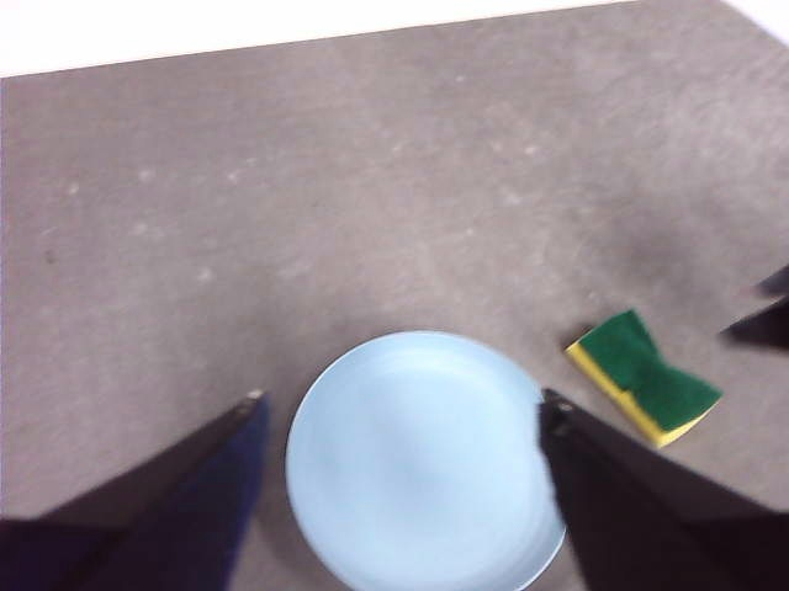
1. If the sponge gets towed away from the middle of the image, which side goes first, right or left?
right
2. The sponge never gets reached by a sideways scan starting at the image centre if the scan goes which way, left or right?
left
